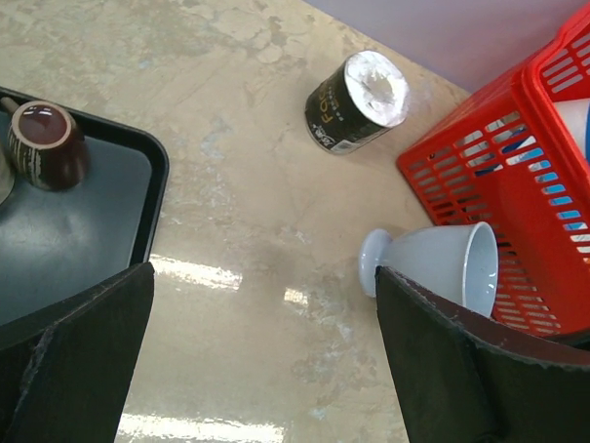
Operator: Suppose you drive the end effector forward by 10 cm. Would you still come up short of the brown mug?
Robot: yes
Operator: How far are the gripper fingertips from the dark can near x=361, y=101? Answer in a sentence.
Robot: The fingertips are 34.2 cm from the dark can near x=361, y=101.
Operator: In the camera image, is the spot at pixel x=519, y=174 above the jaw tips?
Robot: Yes.
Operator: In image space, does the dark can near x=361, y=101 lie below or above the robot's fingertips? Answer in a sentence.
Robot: The dark can near x=361, y=101 appears above the robot's fingertips in the photo.
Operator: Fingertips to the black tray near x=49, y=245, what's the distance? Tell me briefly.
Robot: Roughly 31.0 cm.
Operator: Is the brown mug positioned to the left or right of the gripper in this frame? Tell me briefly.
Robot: The brown mug? left.
